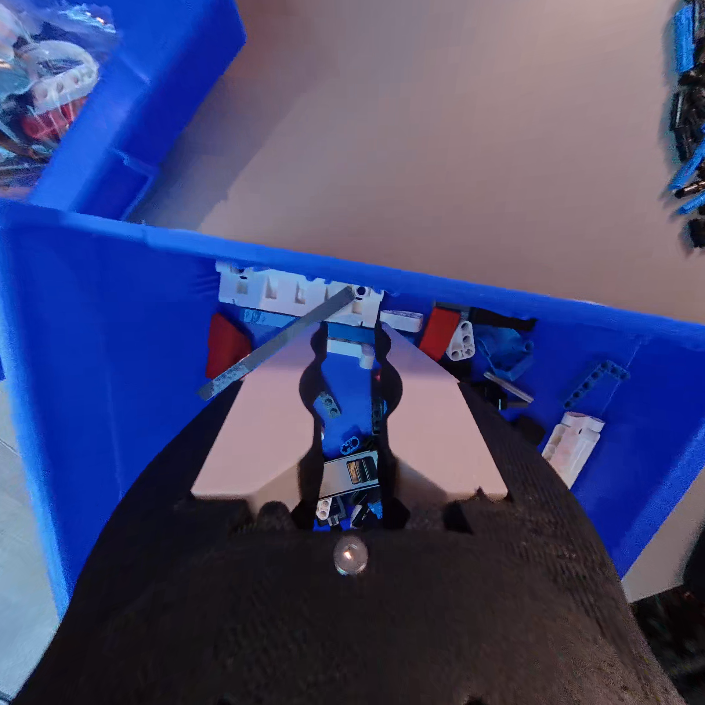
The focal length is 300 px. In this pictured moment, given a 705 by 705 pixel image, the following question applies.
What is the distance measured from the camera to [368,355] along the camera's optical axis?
17.2 cm

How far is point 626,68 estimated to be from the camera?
141mm

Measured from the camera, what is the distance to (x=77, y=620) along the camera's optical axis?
46 millimetres

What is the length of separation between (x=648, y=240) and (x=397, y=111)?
0.158 meters

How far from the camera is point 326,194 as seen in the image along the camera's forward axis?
0.512ft

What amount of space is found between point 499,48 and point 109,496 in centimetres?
25.8

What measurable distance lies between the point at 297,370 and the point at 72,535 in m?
0.099

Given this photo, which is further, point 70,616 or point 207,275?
point 207,275

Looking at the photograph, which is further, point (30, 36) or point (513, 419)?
point (513, 419)

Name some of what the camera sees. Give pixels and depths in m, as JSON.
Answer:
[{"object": "blue bin", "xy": [114, 343], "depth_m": 0.105}]

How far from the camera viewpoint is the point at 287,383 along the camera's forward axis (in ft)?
0.309

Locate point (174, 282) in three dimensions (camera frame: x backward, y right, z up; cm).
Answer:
(-12.9, -7.8, 3.1)

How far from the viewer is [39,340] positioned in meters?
0.079

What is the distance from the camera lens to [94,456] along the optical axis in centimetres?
10.6

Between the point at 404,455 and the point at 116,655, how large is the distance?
5.7cm

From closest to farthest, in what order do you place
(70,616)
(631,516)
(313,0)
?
1. (70,616)
2. (313,0)
3. (631,516)

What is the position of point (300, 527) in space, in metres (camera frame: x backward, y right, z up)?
(-0.213, -0.038, -0.126)

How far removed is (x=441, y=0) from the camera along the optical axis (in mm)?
131
